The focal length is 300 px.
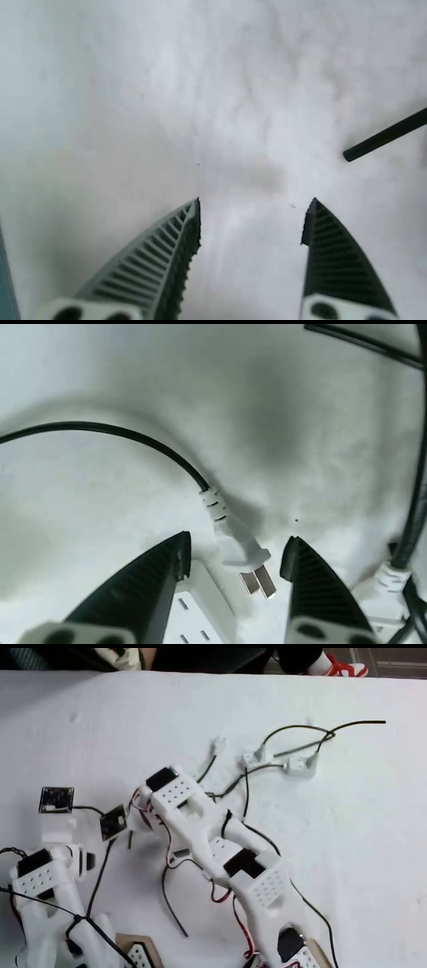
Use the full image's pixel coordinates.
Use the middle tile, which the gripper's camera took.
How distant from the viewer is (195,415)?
113 mm

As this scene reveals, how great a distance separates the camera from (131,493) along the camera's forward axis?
0.140m

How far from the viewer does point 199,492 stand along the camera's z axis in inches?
4.99

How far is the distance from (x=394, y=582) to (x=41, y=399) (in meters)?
0.159

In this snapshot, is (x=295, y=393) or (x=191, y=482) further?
(x=191, y=482)

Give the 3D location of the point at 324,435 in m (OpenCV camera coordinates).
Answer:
(0.039, -0.015, 0.105)

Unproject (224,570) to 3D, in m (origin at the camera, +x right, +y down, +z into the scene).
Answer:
(0.007, 0.045, 0.152)

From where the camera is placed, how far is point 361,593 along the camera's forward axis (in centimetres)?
12.9

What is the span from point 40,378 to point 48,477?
48 millimetres

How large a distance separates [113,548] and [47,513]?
40 millimetres

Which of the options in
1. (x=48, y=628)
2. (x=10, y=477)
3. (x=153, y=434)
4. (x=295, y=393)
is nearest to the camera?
(x=48, y=628)

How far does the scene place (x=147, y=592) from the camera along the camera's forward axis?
0.089 metres

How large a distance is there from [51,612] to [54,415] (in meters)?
0.171

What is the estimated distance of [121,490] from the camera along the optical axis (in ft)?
0.460

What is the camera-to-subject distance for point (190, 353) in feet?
0.332

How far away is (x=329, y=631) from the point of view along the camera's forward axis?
7.3 centimetres

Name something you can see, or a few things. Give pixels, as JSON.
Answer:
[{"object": "white outlet socket", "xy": [201, 611]}]

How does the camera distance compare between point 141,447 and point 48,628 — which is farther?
point 141,447
